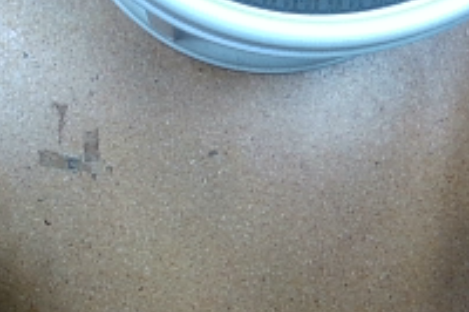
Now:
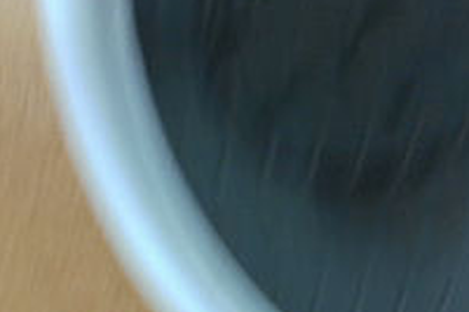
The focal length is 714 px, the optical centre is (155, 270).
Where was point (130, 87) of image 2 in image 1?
out of view
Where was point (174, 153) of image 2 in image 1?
out of view
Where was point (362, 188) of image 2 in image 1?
out of view
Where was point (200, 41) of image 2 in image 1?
out of view
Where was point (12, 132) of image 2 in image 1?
out of view
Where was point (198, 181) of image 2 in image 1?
out of view
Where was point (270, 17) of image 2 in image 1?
out of view
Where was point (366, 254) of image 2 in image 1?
out of view
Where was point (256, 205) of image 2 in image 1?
out of view
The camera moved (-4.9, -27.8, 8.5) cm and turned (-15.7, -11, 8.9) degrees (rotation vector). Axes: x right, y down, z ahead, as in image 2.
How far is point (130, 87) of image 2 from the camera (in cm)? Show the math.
Match in image 1: out of view, so can't triangulate
Estimated depth ≈ 15.2 cm
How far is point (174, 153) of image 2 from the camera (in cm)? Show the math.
Match in image 1: out of view, so can't triangulate
Estimated depth ≈ 16.1 cm
